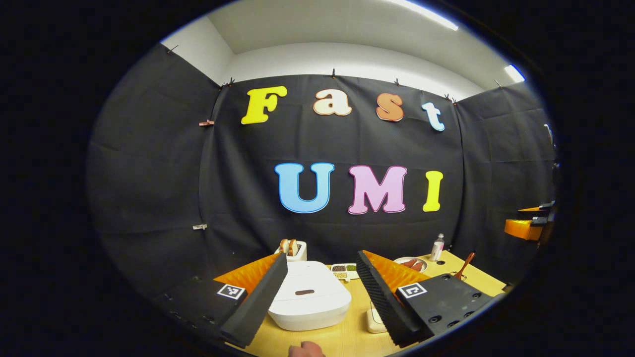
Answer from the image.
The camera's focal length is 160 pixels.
The photo places pixel 353,183 at a depth of 87 centimetres.
The scene depth at pixel 349,85 is 87 centimetres.
The z-distance from the camera to pixel 276,115 is 87 centimetres.
The range from the camera to pixel 365,92 is 85 centimetres.
Taking depth into account, pixel 441,225 and pixel 365,92 are 110 centimetres apart.
The z-distance from the camera to pixel 332,89 is 88 centimetres.
